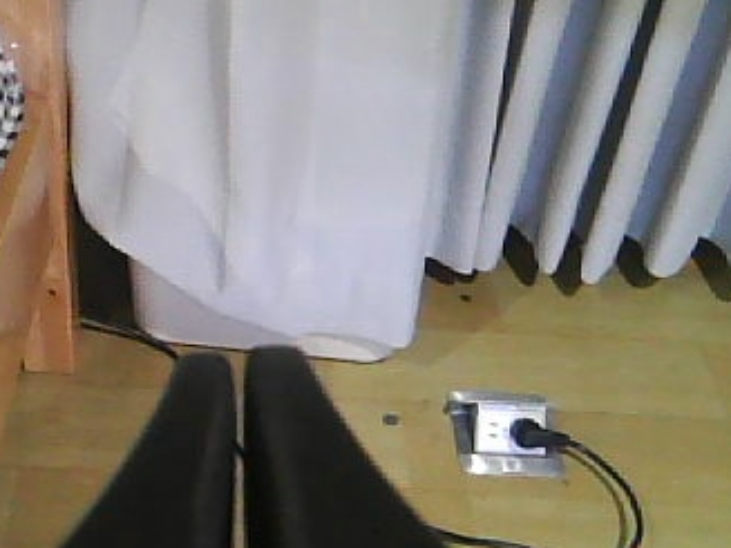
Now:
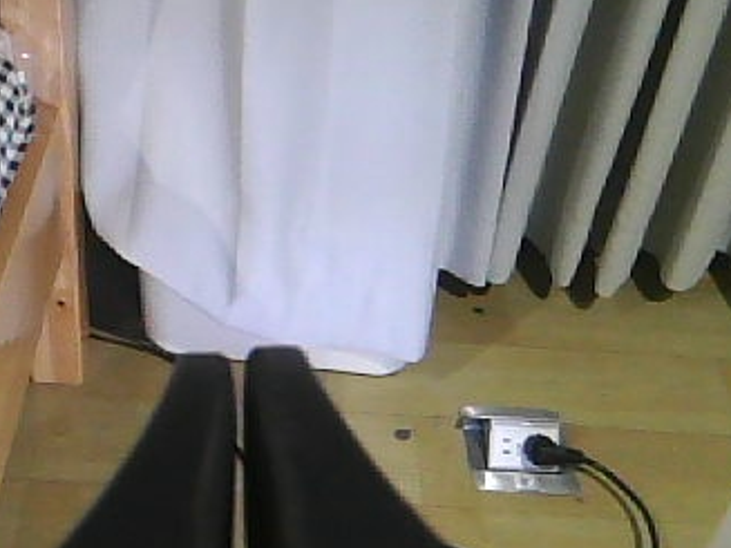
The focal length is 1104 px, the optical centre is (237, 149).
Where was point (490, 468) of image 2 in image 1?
[477, 452]
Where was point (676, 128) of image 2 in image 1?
[658, 115]
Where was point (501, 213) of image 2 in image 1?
[487, 202]
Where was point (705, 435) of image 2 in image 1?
[689, 417]
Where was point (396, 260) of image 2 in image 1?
[384, 248]
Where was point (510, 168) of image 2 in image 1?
[495, 158]
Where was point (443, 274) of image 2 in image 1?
[430, 261]
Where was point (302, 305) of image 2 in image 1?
[291, 293]
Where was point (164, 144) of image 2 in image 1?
[153, 133]
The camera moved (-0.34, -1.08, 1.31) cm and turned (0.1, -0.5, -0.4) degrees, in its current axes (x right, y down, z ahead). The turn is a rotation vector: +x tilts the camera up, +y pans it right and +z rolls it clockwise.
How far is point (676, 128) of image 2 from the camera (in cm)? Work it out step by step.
Match in image 1: (658, 115)
Lens distortion: small
Corrected for the turn = (658, 115) rotated by (-0.1, 0.5, 0.4) degrees = (669, 120)
Parallax in y = 120 - 128 = -8 px, too small to triangulate
Depth ≈ 132.6 cm
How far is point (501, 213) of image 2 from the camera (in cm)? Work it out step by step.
Match in image 1: (487, 202)
Lens distortion: small
Corrected for the turn = (487, 202) rotated by (-0.1, 0.5, 0.4) degrees = (497, 206)
Parallax in y = 206 - 213 = -7 px, too small to triangulate
Depth ≈ 141.7 cm
